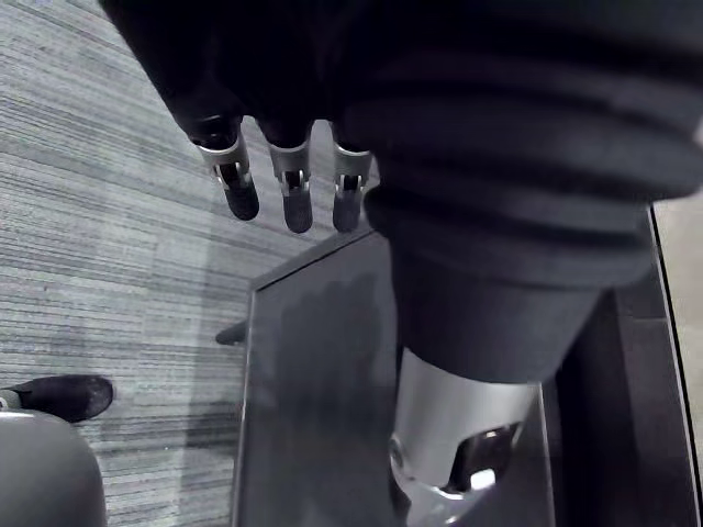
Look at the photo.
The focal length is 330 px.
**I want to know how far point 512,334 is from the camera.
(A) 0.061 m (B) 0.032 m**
(A) 0.061 m

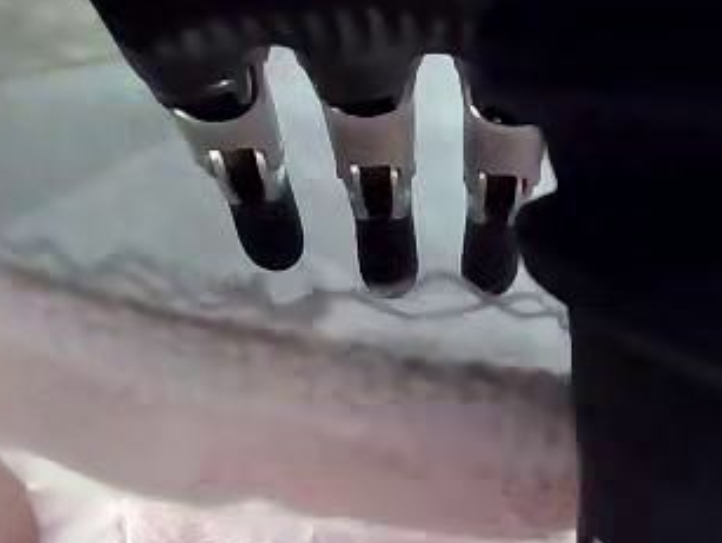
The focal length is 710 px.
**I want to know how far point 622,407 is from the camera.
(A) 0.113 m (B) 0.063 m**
(B) 0.063 m

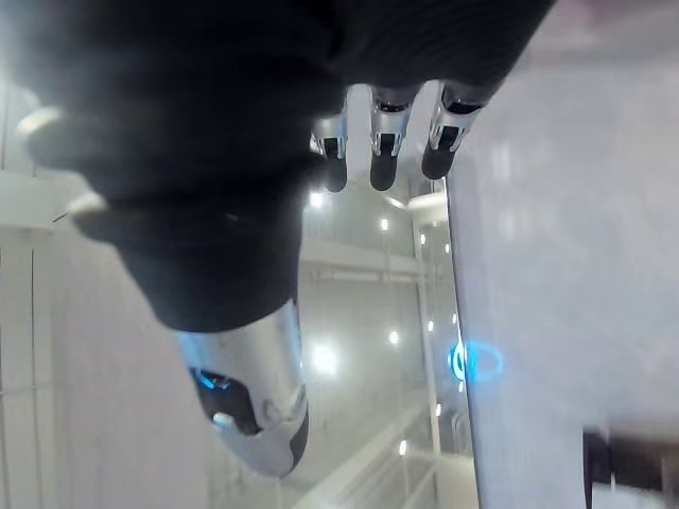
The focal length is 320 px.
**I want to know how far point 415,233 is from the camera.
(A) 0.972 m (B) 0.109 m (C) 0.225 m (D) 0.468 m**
(D) 0.468 m

